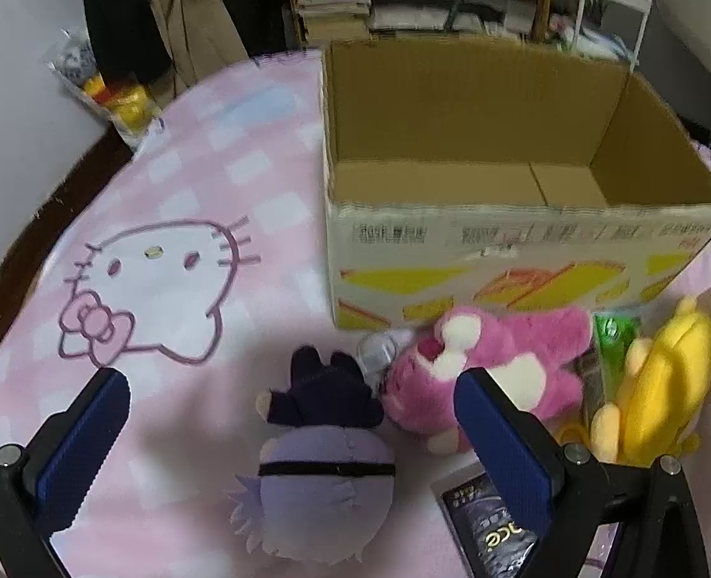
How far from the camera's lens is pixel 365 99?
0.793 feet

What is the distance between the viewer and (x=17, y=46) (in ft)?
1.75

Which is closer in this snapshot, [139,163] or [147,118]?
[139,163]

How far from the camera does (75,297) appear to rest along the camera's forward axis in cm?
25.1

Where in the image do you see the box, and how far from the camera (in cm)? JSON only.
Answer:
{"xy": [424, 253], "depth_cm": 15.5}

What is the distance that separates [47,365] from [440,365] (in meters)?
0.27

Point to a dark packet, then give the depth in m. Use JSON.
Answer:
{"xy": [493, 536], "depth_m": 0.155}

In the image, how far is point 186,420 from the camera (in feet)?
0.66

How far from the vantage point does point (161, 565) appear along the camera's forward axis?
0.498 ft

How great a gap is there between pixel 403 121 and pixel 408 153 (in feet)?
0.10

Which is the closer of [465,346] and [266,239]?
[465,346]

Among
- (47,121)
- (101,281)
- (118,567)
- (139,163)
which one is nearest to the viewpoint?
(118,567)

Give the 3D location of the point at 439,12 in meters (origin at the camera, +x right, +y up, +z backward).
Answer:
(0.256, 0.718, -0.828)

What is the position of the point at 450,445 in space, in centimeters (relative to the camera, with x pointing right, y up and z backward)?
(5.1, -8.0, -18.5)

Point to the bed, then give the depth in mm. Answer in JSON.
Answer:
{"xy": [183, 202], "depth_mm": 298}

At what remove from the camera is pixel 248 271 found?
0.825 feet

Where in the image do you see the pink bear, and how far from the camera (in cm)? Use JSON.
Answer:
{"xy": [518, 381], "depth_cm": 18.0}

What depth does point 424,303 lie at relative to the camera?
198 mm

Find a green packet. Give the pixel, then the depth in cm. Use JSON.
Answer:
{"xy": [613, 347], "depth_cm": 19.1}

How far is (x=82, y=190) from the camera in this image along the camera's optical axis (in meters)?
0.94

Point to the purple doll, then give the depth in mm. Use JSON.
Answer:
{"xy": [323, 492], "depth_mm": 145}

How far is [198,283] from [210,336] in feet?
0.14

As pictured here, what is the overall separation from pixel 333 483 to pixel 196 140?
1.120 feet
